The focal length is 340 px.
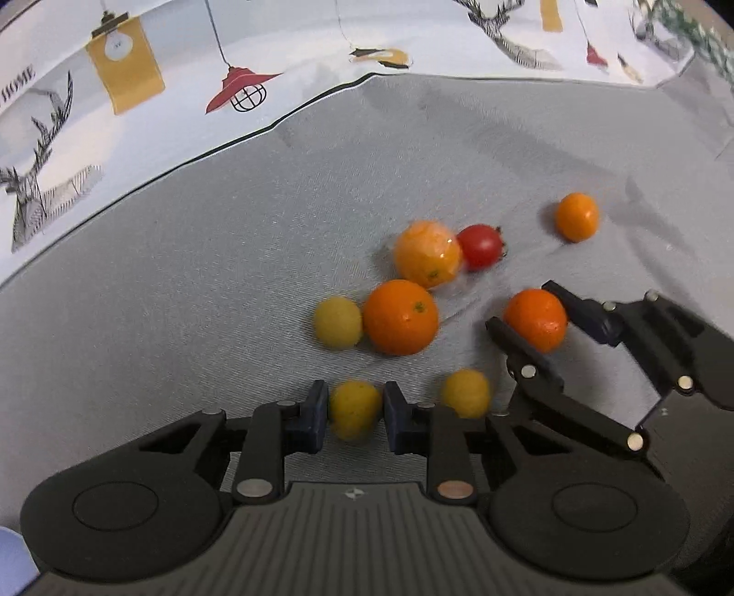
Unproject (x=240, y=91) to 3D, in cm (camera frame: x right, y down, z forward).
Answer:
(-10.4, -19.1, 24.6)

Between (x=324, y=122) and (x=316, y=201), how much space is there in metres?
0.076

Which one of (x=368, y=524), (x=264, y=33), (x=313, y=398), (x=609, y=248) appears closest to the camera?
(x=368, y=524)

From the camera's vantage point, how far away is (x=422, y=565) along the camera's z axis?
0.133 ft

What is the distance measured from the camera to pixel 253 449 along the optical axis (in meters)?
0.075

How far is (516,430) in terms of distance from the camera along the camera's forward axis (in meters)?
0.083

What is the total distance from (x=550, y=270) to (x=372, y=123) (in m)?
0.164

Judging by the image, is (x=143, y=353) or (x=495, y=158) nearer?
(x=143, y=353)

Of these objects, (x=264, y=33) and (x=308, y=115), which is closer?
(x=308, y=115)

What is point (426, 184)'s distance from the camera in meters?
0.214

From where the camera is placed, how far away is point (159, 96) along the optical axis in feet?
0.806

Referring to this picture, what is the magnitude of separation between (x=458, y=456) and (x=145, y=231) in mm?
224

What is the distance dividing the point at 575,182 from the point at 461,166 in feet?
0.343

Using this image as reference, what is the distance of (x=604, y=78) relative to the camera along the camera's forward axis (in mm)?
362

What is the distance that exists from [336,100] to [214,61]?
0.504 feet

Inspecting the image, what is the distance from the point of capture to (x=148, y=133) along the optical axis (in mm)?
232

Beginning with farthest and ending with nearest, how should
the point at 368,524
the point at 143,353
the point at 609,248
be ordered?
the point at 609,248 → the point at 143,353 → the point at 368,524

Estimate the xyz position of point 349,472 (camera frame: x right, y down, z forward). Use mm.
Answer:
(-4, 78, 146)

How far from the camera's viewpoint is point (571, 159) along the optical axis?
0.764 ft

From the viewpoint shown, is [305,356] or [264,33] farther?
[264,33]

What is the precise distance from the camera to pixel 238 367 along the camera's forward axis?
163 mm

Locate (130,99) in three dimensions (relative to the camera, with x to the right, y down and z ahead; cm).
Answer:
(-22.7, -20.7, 23.7)

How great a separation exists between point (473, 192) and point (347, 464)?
185mm
